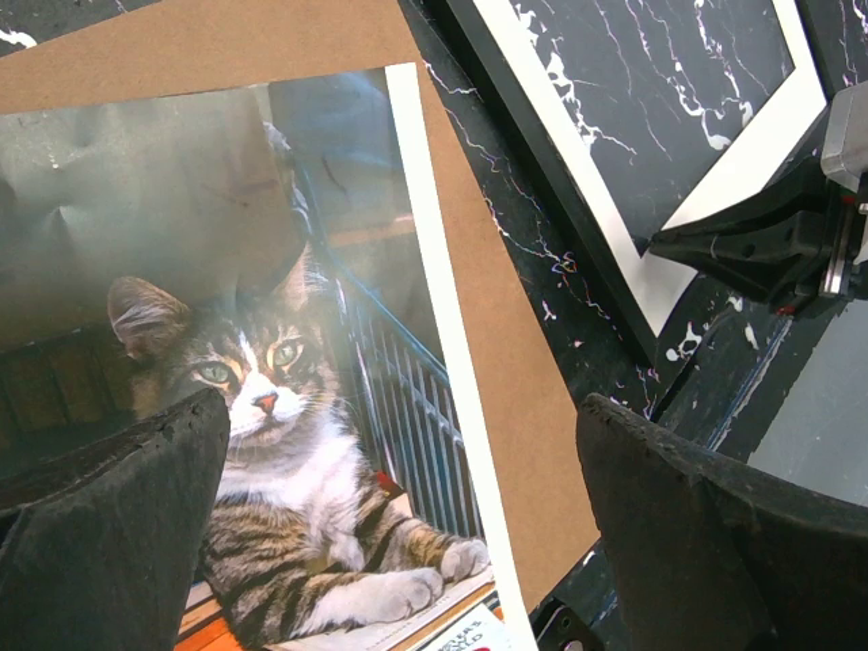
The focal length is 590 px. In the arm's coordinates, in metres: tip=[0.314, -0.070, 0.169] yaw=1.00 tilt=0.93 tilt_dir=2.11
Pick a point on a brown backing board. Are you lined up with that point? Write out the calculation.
Brown backing board: at (186, 46)
Spot straight below the gripper: (241, 348)
Error right in the image ~ -0.023 m
Error up in the image ~ 0.135 m
Image right, in the arm's axes = (cos(yaw), sin(yaw)) = (cos(1.00), sin(1.00)) = (0.540, 0.841)
Image up, in the arm's axes = (-sin(yaw), cos(yaw)) = (-0.841, 0.540)
Move = error right * image right + error up * image up = -0.023 * (0.540, 0.841) + 0.135 * (-0.841, 0.540) = (-0.126, 0.054) m
Target = tip + move = (0.314, -0.070) + (-0.126, 0.054) = (0.188, -0.016) m
Distance to move = sqrt((-0.126)**2 + 0.054**2) = 0.137 m
Lined up (within 0.02 m)? 0.137 >= 0.02, so no
